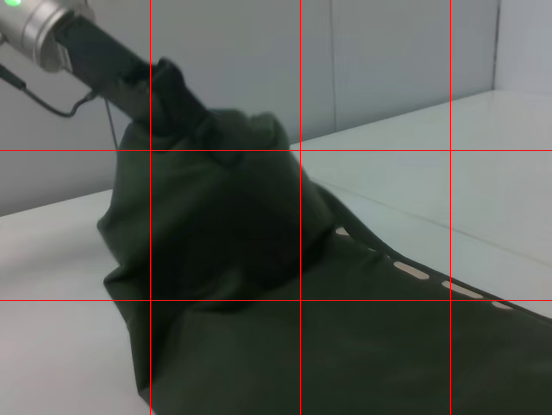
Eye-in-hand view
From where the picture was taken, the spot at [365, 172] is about 0.724 m away.
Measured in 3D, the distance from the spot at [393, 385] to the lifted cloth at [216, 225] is 0.196 m.
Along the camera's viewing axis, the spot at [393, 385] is 0.319 m out.
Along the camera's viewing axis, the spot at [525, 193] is 0.585 m out.
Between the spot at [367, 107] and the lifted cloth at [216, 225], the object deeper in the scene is the spot at [367, 107].
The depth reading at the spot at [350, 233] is 0.527 m.
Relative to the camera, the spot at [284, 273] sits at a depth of 0.458 m.
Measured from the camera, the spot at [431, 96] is 1.063 m away.
